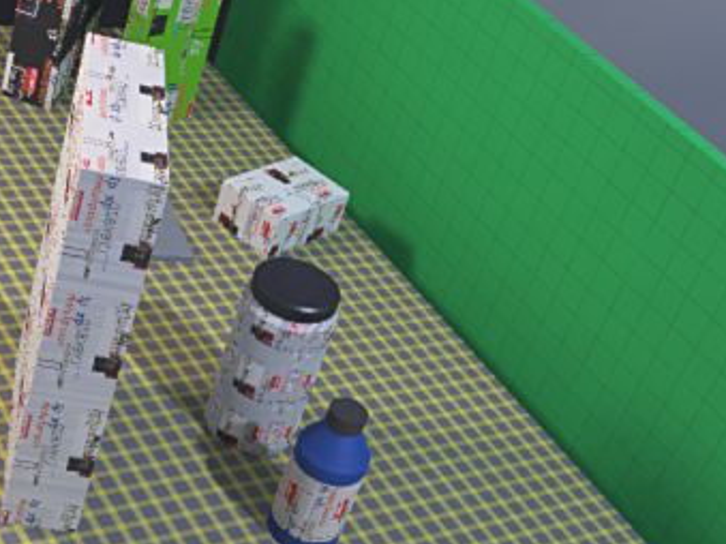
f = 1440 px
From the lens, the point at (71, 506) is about 102 cm away.
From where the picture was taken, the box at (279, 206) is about 142 cm away.
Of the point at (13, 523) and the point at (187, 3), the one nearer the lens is the point at (13, 523).
